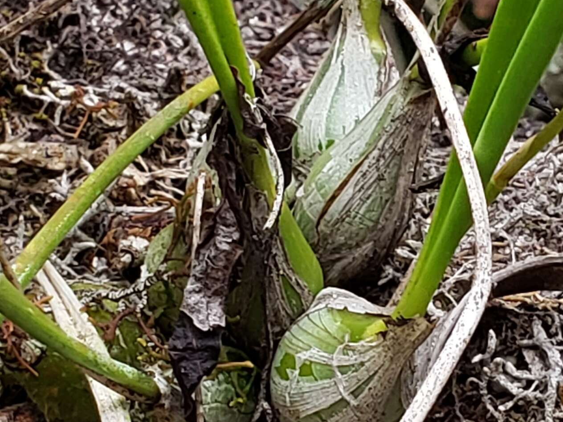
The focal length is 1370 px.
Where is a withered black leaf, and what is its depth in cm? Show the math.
Pixel: (205, 301)
Opposite edges: (187, 405), (227, 197)
Size in the image = sqrt((227 - 187)^2 + (405 - 197)^2) = 212 px
True size: about 3.4 cm
Distance from the camera = focal length * true size / size in the image = 1370 * 3.4 / 212 = 22.0 cm
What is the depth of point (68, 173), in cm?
28.9
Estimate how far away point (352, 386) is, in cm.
22.7
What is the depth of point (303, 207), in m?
0.246
